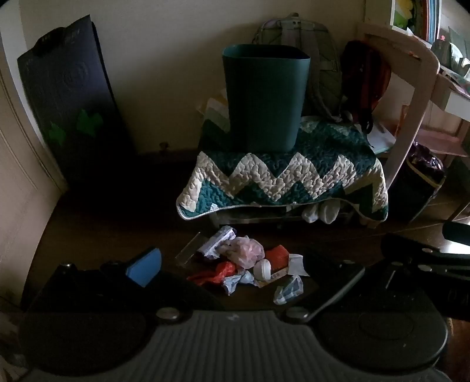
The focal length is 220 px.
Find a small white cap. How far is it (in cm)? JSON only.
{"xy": [262, 269], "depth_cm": 75.7}
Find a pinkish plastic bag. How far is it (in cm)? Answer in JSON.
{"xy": [247, 250], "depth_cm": 76.2}
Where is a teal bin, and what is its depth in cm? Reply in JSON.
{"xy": [261, 97], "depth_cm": 50.2}
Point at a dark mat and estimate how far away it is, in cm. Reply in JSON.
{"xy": [73, 112], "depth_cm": 83.6}
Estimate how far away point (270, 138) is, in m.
0.600
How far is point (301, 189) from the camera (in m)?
0.679
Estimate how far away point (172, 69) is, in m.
0.856
